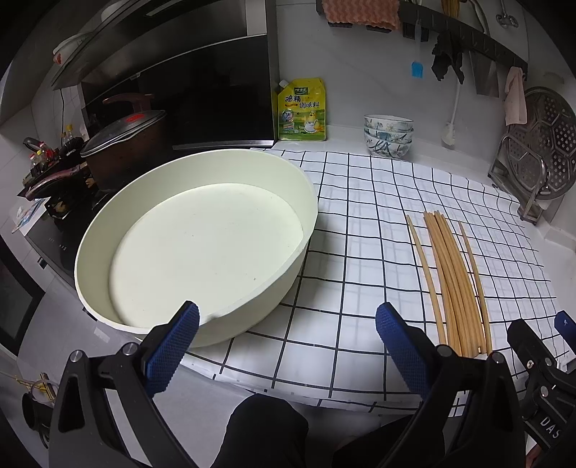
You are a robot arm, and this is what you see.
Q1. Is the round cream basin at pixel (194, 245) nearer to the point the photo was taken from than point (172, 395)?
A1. Yes.

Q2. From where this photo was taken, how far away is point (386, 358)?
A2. 16.7cm.

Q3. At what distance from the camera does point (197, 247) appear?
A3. 24.5cm.

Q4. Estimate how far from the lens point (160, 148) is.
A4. 32.8cm.

